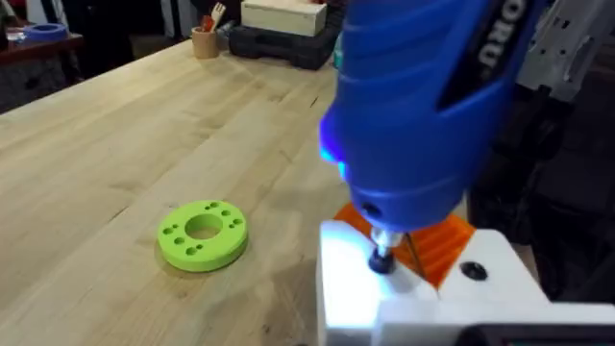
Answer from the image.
Camera-to-point at <380, 126> range?
8.3 cm
Camera-to-point at <25, 183> range?
41.7 cm
Camera-to-point at <34, 130> range?
51.0 cm
